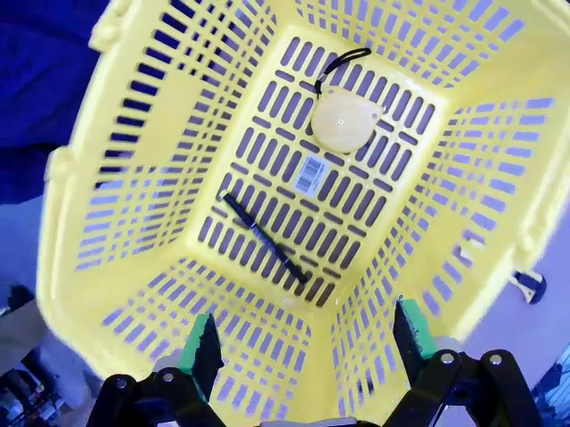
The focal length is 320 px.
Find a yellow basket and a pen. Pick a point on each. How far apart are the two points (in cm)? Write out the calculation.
Yellow basket: at (199, 102), depth ≈ 24.8 cm
Pen: at (250, 222), depth ≈ 33.5 cm
Offset across the image ≈ 10.6 cm
Depth offset = 33.5 - 24.8 = 8.7 cm
Distance = √(offset across the image² + depth offset²) = √(10.6² + 8.7²) = 13.7 cm
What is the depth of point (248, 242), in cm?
34.9
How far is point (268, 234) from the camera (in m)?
0.342
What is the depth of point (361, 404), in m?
0.190
